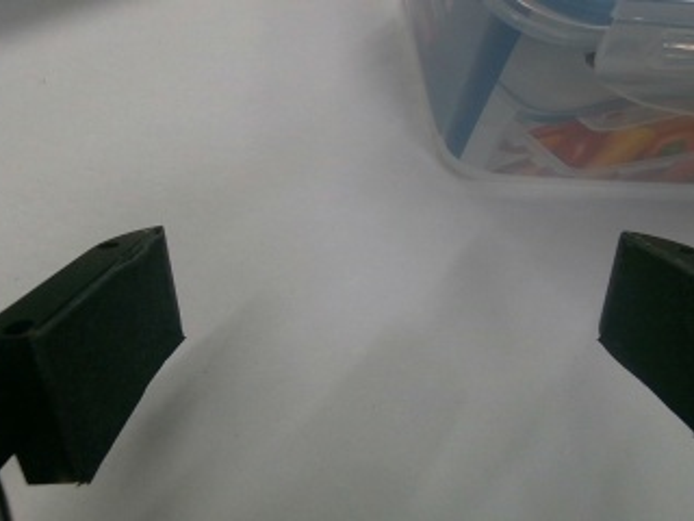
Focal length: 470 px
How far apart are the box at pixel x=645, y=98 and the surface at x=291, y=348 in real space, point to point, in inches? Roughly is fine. 4
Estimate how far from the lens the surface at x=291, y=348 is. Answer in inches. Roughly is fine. 5
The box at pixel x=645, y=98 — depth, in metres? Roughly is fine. 0.11
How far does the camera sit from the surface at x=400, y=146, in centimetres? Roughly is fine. 16
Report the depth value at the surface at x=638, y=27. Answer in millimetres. 95
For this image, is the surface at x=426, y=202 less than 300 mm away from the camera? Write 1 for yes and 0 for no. 1
